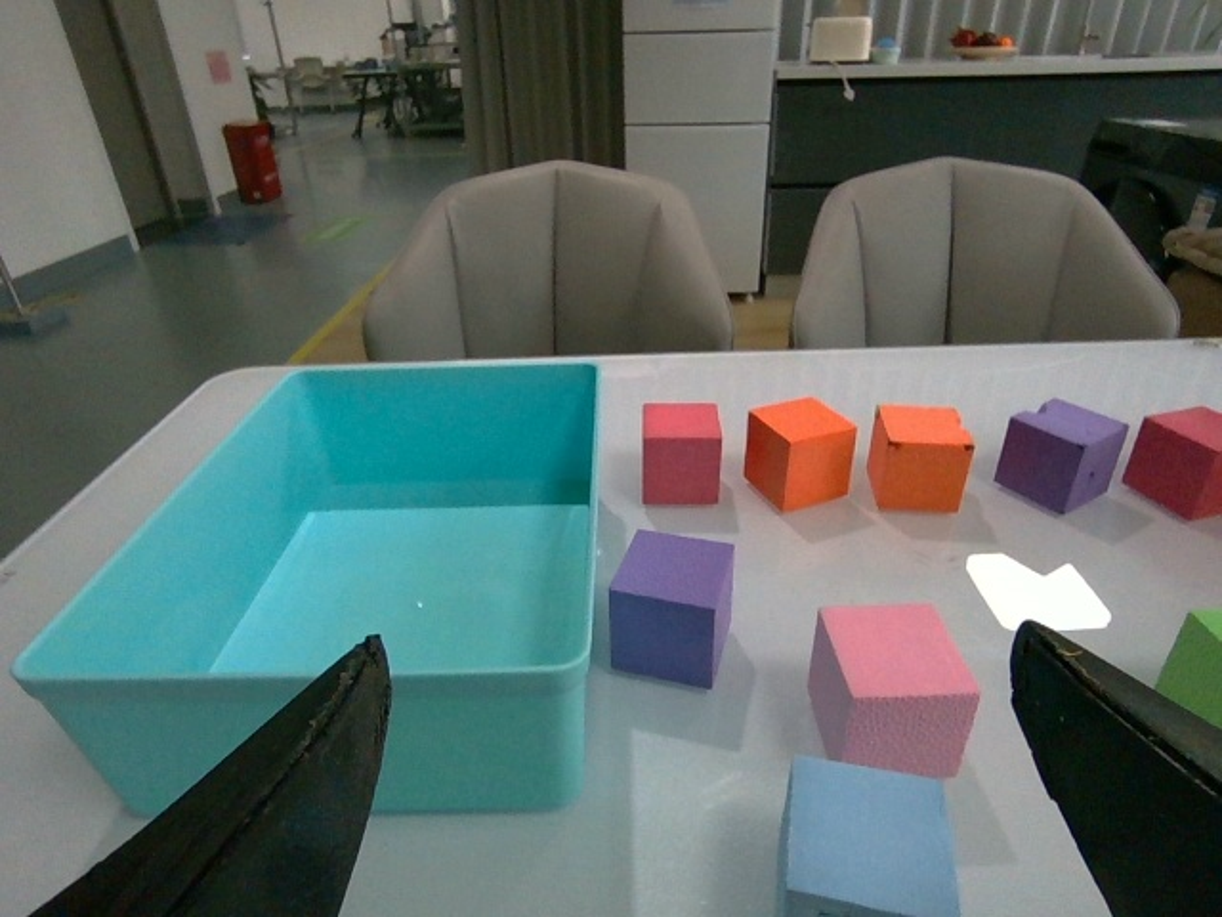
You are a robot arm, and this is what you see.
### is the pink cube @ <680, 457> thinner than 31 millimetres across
No

